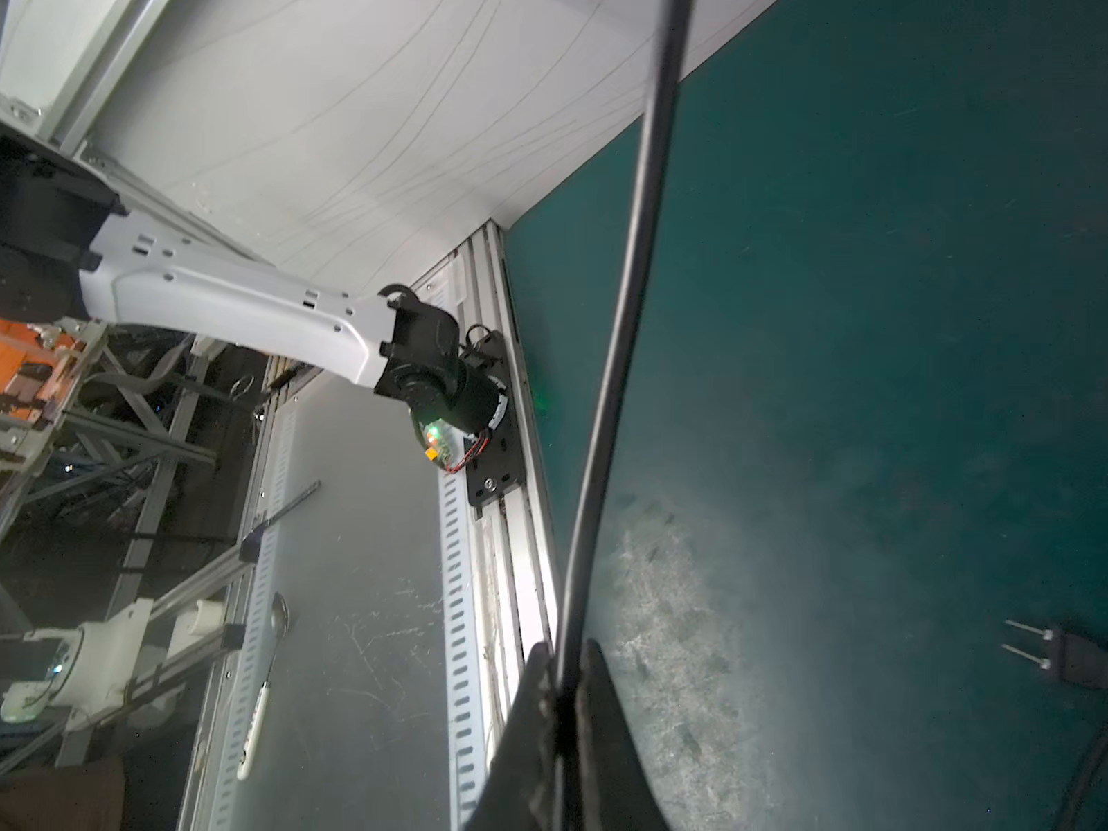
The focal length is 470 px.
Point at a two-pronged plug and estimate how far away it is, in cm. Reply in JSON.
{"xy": [1075, 662], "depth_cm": 22.2}
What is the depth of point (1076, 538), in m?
0.242
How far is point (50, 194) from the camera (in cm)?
28.1
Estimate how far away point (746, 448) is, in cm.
35.9
